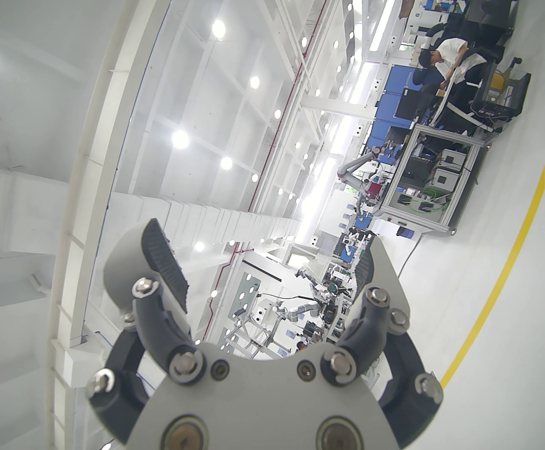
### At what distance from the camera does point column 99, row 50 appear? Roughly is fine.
107 in.

